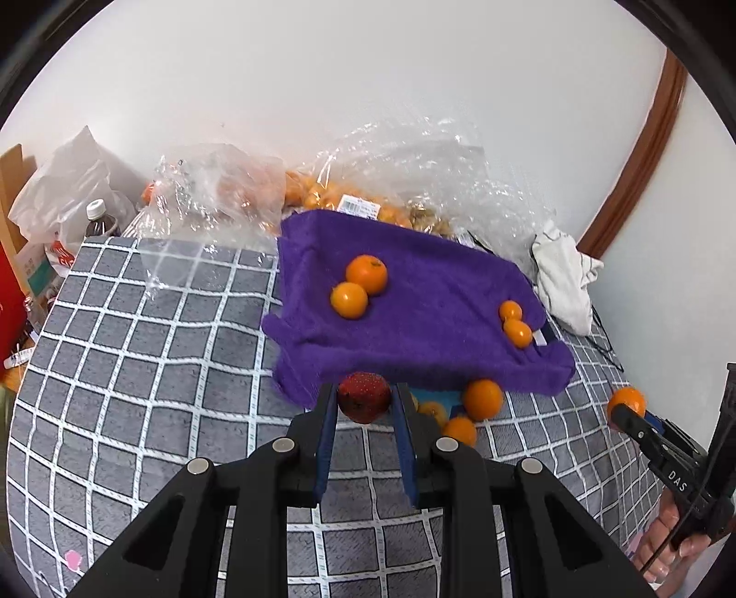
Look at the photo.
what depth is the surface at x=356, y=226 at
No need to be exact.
340 millimeters
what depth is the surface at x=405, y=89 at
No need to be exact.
335 millimeters
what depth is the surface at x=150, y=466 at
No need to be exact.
131 millimeters
